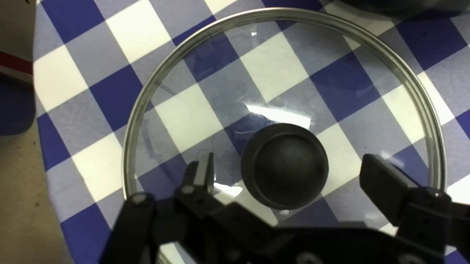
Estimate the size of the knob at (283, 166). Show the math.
Real size ≈ 5.7 cm
Edge pixels: (240, 166), (328, 166)
Size in the image = 328 - 240 = 88 px
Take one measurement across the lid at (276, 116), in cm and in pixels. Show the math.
Real size ≈ 23.9 cm
Edge pixels: (134, 108), (438, 126)
Size in the image = sqrt((438 - 134)^2 + (126 - 108)^2) = 305 px
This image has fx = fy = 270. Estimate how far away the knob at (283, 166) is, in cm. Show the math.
Distance = focal length * real size / size in the image = 270 * 5.7 / 88 = 17.5 cm
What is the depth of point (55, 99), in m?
0.225
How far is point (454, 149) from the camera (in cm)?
21.1
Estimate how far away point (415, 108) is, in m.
0.212
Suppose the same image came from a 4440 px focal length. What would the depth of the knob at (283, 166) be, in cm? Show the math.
Distance = focal length * real size / size in the image = 4440 * 5.7 / 88 = 287.6 cm
